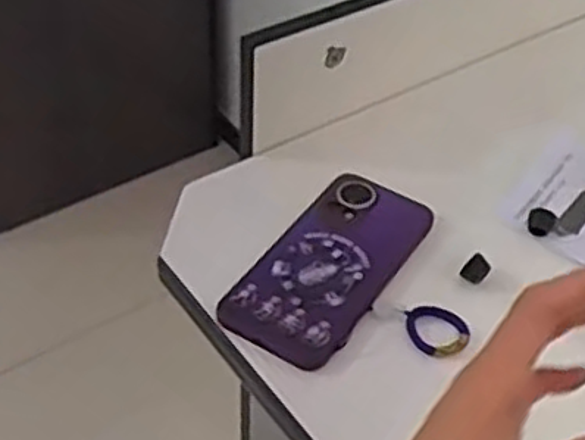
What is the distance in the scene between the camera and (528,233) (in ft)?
2.045

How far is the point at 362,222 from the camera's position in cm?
61.7

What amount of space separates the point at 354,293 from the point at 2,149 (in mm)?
1086

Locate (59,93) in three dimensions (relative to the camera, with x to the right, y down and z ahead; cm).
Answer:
(-38.9, -21.1, 152.9)

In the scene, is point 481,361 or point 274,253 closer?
point 481,361

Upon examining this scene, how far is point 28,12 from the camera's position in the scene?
4.382 feet

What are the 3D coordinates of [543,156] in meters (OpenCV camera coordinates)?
(0.179, -0.045, 0.640)

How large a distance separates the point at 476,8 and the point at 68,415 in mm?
1146

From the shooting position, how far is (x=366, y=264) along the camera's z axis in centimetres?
58.9

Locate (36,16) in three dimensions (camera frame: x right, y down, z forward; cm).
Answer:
(-37.9, -29.9, 135.9)

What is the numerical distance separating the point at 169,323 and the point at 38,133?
401 millimetres

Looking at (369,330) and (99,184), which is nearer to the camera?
(369,330)

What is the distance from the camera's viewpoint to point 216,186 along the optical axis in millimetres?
651

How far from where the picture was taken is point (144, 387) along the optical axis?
1.648 metres

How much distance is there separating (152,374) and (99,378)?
0.099 metres

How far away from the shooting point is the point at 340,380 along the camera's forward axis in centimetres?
53.9

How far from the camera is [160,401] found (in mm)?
1664

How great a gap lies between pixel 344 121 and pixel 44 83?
2.983 feet

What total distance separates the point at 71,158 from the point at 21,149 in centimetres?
10.6

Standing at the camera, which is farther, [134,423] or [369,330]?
[134,423]

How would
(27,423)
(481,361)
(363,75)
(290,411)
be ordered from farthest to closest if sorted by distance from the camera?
(27,423)
(363,75)
(290,411)
(481,361)

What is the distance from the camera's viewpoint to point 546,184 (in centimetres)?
63.8

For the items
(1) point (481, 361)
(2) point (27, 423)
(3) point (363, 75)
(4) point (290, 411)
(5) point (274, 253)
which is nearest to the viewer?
(1) point (481, 361)
